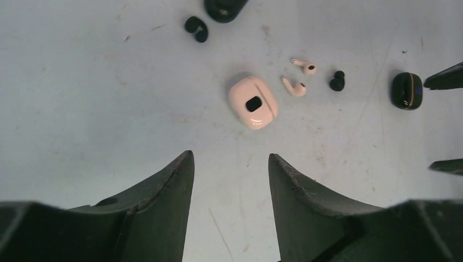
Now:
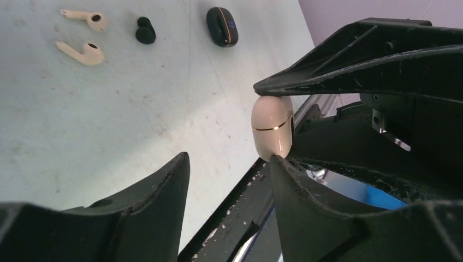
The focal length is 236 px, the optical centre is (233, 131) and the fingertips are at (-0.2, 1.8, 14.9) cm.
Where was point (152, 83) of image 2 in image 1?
[327, 120]
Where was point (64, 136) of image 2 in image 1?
[263, 134]
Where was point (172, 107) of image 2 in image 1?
[334, 143]
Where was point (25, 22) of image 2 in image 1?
[272, 63]
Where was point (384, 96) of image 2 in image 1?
out of view
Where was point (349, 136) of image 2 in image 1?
out of view
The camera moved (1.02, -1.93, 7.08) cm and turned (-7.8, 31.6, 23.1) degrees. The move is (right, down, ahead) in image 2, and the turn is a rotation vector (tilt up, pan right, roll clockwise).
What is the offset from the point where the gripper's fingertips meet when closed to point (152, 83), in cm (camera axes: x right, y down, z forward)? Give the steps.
Match in image 1: (327, 120)
Lens distortion: small
Without the rotation = (327, 120) rotated by (7.8, -31.6, -23.1) degrees = (178, 80)
Parallax in x = 178 - 152 = 26 px
Pixels from centre = 178 - 233 = -55 px
Depth = (focal length × move right - pixels from centre × move ahead) / parallax = (236 × 1.02 - (-55) × 7.08) / 26 = (240.72 - (-389.4)) / 26 = 630.12 / 26 = 24.2 cm
Right of the camera = (x - centre x) × depth / focal length = (152 - 233) × 24.2 / 236 = -8.3 cm
Down from the camera = (y - centre y) × depth / focal length = (83 - 131) × 24.2 / 236 = -4.9 cm
Offset = (right, down, depth) - fingertips = (-8.3, -4.9, 24.2) - (-0.2, 1.8, 14.9) = (-8.1, -6.7, 9.3) cm
Between the fingers? no
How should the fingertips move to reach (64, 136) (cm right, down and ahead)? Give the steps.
Match in image 1: (263, 134)
Lens distortion: small
Without the rotation = (263, 134) rotated by (7.8, -31.6, -23.1) degrees = (121, 116)
Parallax in x = 121 - 64 = 57 px
Pixels from centre = 121 - 233 = -112 px
Depth = (focal length × move right - pixels from centre × move ahead) / parallax = (236 × 1.02 - (-112) × 7.08) / 57 = (240.72 - (-792.96)) / 57 = 1033.68 / 57 = 18.1 cm
Right of the camera = (x - centre x) × depth / focal length = (64 - 233) × 18.1 / 236 = -13.0 cm
Down from the camera = (y - centre y) × depth / focal length = (136 - 131) × 18.1 / 236 = 0.4 cm
Offset = (right, down, depth) - fingertips = (-13.0, 0.4, 18.1) - (-0.2, 1.8, 14.9) = (-12.8, -1.4, 3.2) cm
Between the fingers? no
